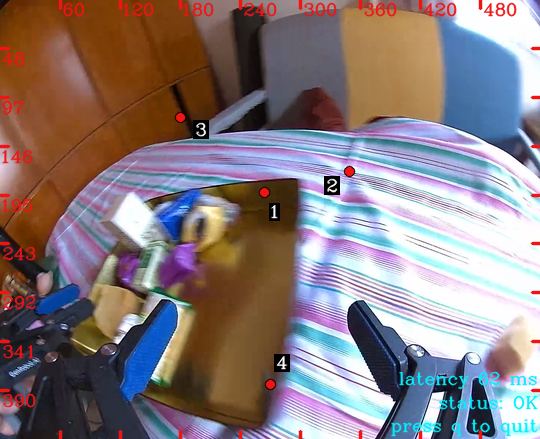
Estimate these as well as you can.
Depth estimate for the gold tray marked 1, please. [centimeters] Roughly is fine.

~31 centimeters

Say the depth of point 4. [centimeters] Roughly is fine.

~17 centimeters

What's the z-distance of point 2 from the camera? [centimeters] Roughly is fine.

~37 centimeters

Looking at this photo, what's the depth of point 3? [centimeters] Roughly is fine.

~113 centimeters

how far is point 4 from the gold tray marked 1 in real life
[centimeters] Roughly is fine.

~23 centimeters

